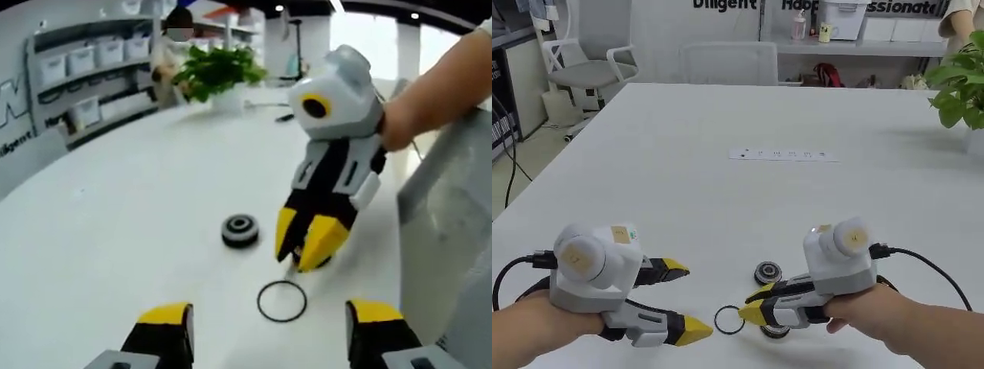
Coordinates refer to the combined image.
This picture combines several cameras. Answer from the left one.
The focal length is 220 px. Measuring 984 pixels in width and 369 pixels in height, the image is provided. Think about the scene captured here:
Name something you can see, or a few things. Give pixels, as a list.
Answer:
- ring (262, 302)

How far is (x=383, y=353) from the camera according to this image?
0.05 meters

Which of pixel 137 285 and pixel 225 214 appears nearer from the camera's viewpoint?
pixel 137 285

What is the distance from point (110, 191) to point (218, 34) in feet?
11.96

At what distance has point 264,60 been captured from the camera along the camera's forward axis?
13.524ft

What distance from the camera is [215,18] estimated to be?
9.696ft

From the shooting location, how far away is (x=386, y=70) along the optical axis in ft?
11.92

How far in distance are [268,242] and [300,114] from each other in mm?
140

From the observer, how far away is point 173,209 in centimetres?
31.4

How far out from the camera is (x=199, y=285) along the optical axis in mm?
196

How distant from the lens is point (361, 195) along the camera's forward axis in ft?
0.51

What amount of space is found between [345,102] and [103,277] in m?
0.30

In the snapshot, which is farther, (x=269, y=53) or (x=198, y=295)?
(x=269, y=53)

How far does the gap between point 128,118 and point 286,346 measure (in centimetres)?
277.2

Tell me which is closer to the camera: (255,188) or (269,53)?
(255,188)

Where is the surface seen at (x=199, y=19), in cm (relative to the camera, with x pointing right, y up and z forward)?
(-70.7, 232.5, 245.5)

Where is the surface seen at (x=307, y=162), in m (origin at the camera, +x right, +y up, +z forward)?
(0.063, 0.023, 0.222)

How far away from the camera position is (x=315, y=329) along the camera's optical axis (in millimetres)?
145
